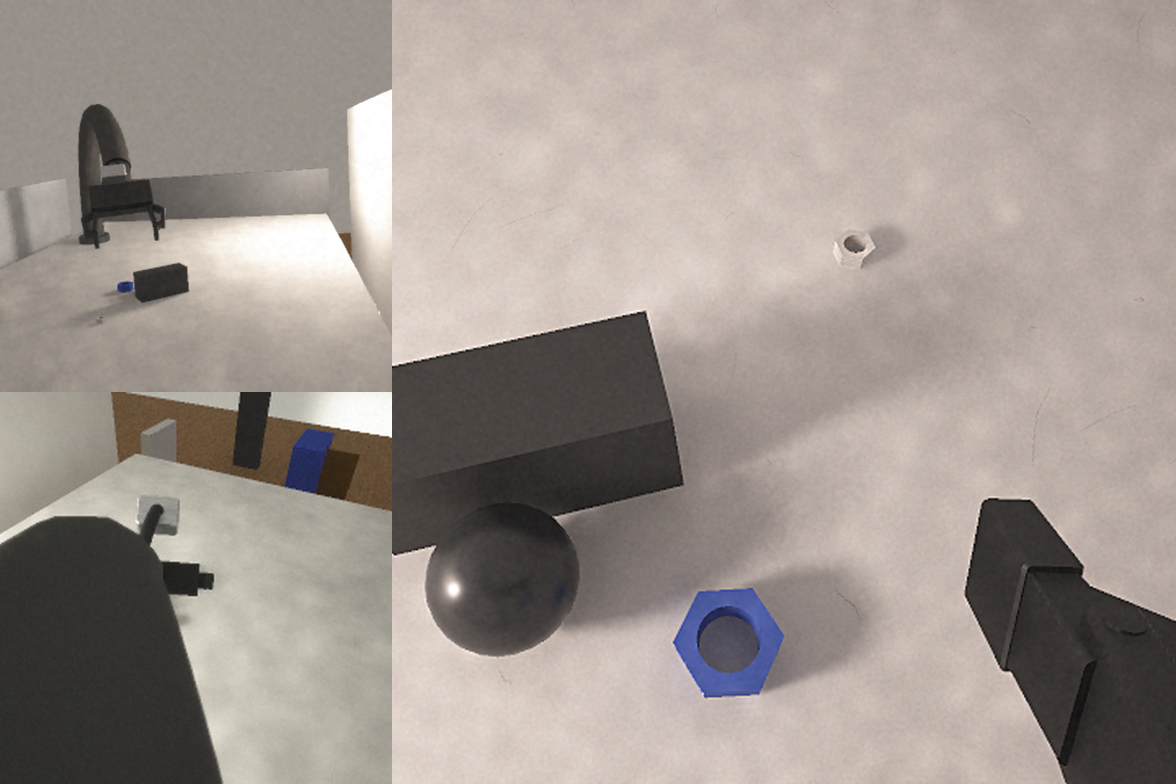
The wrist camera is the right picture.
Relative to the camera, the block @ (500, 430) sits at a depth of 0.170m.
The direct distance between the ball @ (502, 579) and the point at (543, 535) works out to 0.015m.
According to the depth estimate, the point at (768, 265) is 0.260m from the camera.
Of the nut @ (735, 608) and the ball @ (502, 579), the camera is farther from the nut.
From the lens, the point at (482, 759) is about 0.175m away.
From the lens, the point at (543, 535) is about 0.171m away.
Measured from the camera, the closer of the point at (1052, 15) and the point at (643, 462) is the point at (643, 462).
